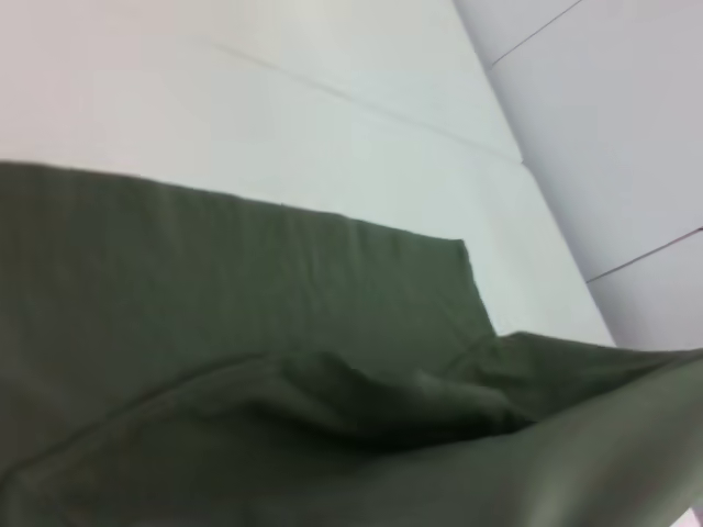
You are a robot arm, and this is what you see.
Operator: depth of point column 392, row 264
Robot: Approximately 57.4 centimetres
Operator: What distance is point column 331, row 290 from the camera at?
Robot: Approximately 49.3 centimetres
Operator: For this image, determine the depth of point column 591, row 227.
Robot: Approximately 100.9 centimetres
